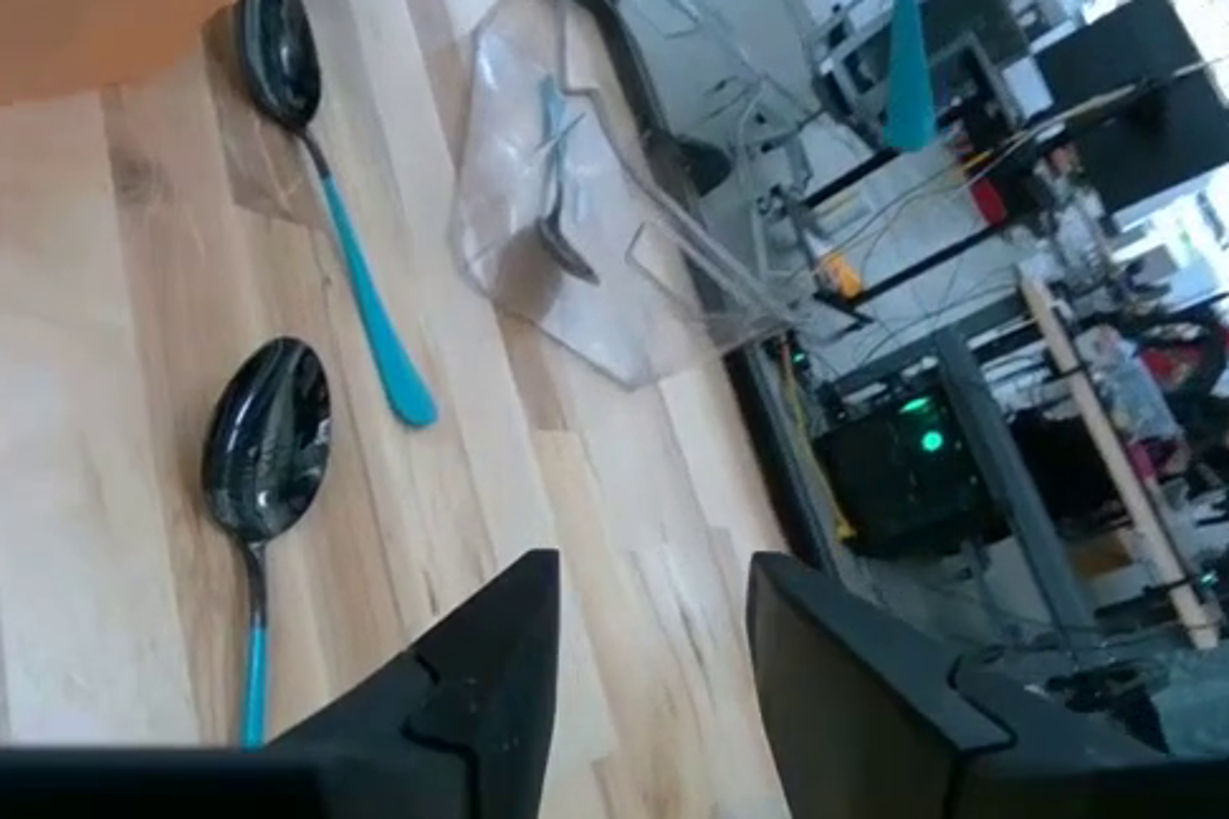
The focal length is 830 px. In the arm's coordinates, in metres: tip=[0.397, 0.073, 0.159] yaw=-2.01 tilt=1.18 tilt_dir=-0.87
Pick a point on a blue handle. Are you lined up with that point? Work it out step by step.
Blue handle: pixel (403, 380)
Spot straight below the gripper: (128, 804)
Gap right in the image: about 0.054 m
Gap up in the image: about 0.172 m
Image right, in the arm's axes = (cos(yaw), sin(yaw)) = (cos(-2.01), sin(-2.01)) = (-0.425, -0.905)
Image up, in the arm's axes = (-sin(yaw), cos(yaw)) = (0.905, -0.425)
Move = gap right * image right + gap up * image up = 0.054 * (-0.425, -0.905) + 0.172 * (0.905, -0.425) = (0.133, -0.122) m
Target = tip + move = (0.397, 0.073) + (0.133, -0.122) = (0.530, -0.049) m
Distance to move = sqrt(0.133^2 + (-0.122)^2) = 0.180 m
Lined up (within 0.02 m)? 0.180 >= 0.02, so no
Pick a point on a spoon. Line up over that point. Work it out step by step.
Spoon: pixel (266, 448)
Spot straight below the gripper: (128, 804)
Gap right in the image: about 0.001 m
Gap up in the image: about 0.100 m
Image right, in the arm's axes = (cos(yaw), sin(yaw)) = (cos(-2.01), sin(-2.01)) = (-0.425, -0.905)
Image up, in the arm's axes = (-sin(yaw), cos(yaw)) = (0.905, -0.425)
Move = gap right * image right + gap up * image up = 0.001 * (-0.425, -0.905) + 0.100 * (0.905, -0.425) = (0.090, -0.043) m
Target = tip + move = (0.397, 0.073) + (0.090, -0.043) = (0.487, 0.030) m
Distance to move = sqrt(0.090^2 + (-0.043)^2) = 0.100 m
Already lined up (within 0.02 m)? 0.100 >= 0.02, so no
